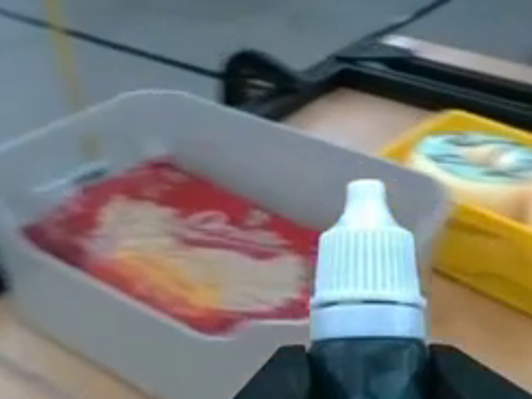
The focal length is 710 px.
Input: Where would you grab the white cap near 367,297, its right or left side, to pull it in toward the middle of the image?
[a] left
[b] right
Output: a
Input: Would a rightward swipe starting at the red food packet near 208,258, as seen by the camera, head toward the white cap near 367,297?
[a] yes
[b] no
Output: a
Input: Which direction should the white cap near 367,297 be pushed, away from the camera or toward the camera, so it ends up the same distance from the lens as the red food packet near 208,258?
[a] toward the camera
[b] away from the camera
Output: b
